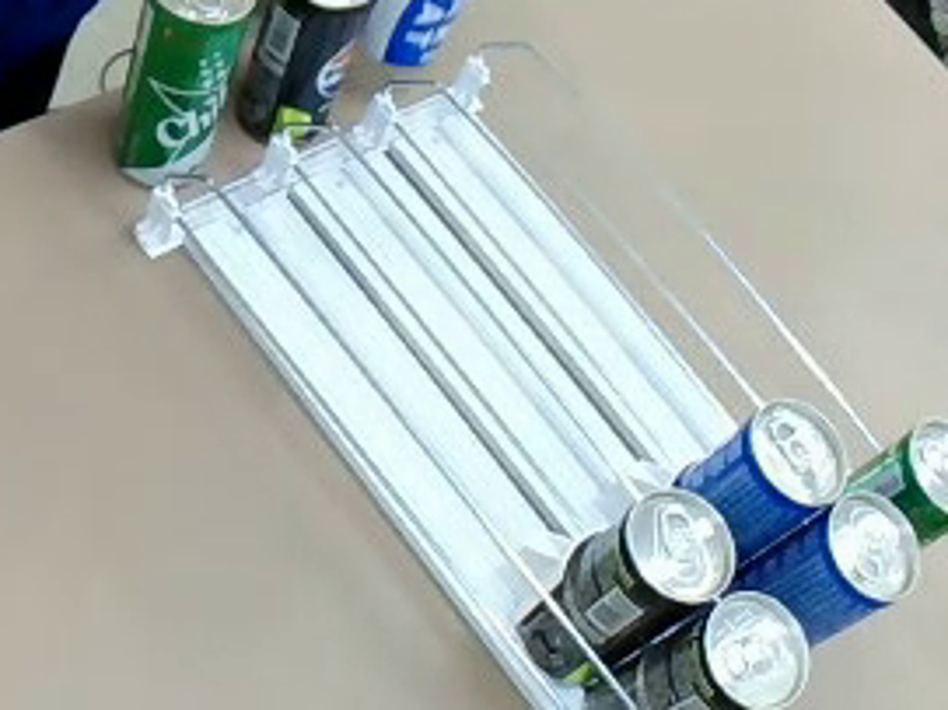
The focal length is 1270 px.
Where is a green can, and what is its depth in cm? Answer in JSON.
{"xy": [197, 5], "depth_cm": 56.1}
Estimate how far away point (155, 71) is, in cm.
59.3
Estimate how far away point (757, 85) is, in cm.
85.2
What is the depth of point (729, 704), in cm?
50.0
